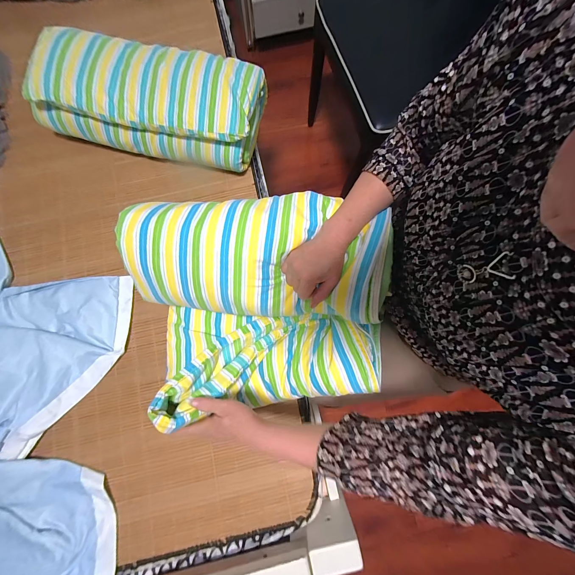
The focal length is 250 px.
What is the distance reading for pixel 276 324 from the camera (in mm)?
524

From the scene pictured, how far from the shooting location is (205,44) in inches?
29.84

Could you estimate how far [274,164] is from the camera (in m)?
1.16

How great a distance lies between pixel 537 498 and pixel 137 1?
1.33 metres

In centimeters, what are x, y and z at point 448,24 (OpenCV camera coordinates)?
(54.8, -89.3, 85.1)

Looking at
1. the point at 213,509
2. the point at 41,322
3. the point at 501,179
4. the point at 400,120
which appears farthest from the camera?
the point at 41,322

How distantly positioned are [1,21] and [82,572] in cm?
149.7

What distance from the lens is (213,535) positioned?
516 mm

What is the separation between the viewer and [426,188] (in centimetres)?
29.1

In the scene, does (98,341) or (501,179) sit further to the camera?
(98,341)

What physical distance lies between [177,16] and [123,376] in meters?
1.03

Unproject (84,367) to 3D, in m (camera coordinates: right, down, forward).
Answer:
(-0.465, 0.184, 0.574)

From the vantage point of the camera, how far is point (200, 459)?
547mm

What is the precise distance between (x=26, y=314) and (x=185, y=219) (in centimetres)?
49.5

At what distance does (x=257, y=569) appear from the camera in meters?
0.46

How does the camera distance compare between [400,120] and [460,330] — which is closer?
[460,330]

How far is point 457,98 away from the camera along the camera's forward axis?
0.846 ft

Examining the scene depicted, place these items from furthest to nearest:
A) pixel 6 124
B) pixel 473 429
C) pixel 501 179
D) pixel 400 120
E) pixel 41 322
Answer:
1. pixel 6 124
2. pixel 41 322
3. pixel 400 120
4. pixel 473 429
5. pixel 501 179

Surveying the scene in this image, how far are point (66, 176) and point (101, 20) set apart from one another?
21.01 inches

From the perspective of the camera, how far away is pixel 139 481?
536mm

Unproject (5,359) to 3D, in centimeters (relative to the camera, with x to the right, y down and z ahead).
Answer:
(-62.7, 16.0, 55.7)

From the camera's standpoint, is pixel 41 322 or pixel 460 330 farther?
pixel 41 322

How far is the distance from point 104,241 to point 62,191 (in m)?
0.23
